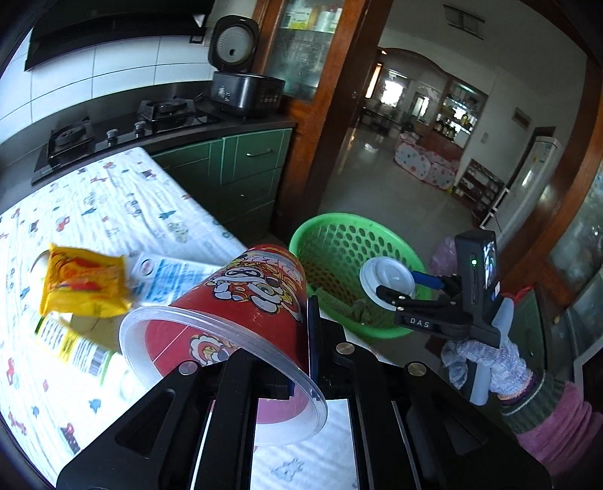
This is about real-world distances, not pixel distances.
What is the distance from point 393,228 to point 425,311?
1905 millimetres

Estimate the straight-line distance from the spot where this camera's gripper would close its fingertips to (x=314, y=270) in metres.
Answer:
0.40

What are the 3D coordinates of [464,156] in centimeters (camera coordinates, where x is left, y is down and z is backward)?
(-279.3, -149.5, -312.0)

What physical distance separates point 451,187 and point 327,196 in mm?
2740

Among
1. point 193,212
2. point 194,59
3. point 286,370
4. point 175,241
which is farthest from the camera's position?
point 194,59

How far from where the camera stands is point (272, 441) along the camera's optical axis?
89 millimetres

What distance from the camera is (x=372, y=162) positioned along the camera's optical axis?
321.1cm

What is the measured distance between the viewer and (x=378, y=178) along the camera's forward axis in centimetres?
278.6

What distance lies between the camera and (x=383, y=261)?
0.32 metres

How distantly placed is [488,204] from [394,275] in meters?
4.09

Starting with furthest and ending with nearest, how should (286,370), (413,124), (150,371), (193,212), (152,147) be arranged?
(413,124) → (152,147) → (193,212) → (150,371) → (286,370)

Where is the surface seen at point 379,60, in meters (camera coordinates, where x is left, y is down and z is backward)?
(-1.722, -4.169, -3.869)

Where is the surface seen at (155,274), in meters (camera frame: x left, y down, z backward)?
(0.149, 0.031, -0.198)

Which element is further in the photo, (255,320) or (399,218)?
(399,218)

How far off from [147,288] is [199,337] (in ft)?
0.41

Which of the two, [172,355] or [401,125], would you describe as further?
[401,125]

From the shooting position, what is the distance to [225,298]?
0.290 ft

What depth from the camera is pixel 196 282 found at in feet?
0.68

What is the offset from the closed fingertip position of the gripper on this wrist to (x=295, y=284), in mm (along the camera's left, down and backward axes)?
(5, -11, -4)

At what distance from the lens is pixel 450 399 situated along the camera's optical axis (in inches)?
1.83

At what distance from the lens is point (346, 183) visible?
240.3cm

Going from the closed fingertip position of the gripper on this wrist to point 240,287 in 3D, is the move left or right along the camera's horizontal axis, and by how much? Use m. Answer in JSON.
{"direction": "left", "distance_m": 0.028}

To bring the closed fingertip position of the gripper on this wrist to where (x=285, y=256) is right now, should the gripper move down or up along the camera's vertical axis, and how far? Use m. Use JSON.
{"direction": "up", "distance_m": 0.025}

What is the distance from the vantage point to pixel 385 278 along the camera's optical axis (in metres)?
0.30

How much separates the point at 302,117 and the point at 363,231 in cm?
78.1

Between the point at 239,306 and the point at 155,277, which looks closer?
the point at 239,306

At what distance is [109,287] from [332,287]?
1.655ft
